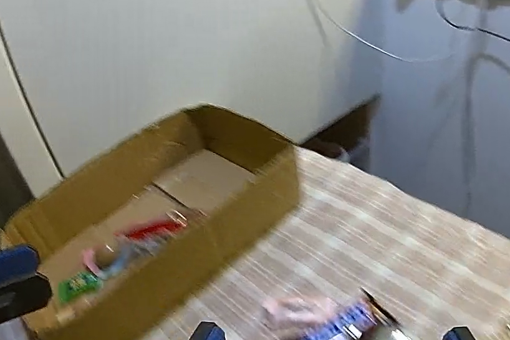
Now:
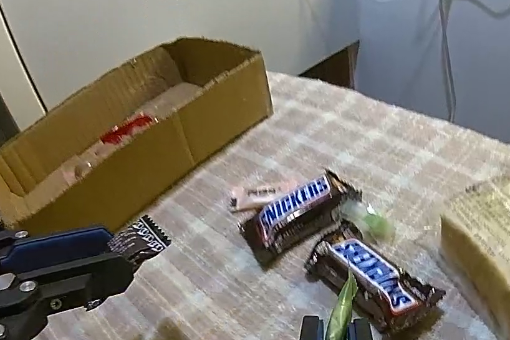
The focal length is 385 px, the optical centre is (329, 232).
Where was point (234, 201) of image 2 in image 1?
[270, 316]
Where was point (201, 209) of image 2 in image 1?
[235, 319]
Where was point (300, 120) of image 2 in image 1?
[333, 218]
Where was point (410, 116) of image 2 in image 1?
[444, 220]
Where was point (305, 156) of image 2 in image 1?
[340, 266]
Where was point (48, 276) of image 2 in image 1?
moved
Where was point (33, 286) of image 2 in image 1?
moved
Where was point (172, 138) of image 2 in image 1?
[204, 243]
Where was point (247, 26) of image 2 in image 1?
[269, 82]
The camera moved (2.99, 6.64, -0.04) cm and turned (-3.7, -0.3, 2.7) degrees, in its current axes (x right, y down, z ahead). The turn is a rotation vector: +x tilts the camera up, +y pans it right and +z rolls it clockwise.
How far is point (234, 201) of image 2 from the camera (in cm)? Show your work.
Match in image 1: (270, 316)
Lens distortion: small
Without the rotation = (270, 316) rotated by (3.7, 0.3, -2.7) degrees = (276, 293)
Disparity in y = 293 - 201 = 92 px
Pixels from centre = 293 - 232 = 61 px
Depth = (focal length * move down - pixels from centre * move ahead) / disparity = (385 * 6.64 - 61 * (-0.04)) / 92 = (2556.4 - (-2.44)) / 92 = 2558.84 / 92 = 27.8 cm
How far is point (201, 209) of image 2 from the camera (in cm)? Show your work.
Match in image 1: (235, 319)
Lens distortion: too large to triangulate
Depth by eye ≈ 27.6 cm
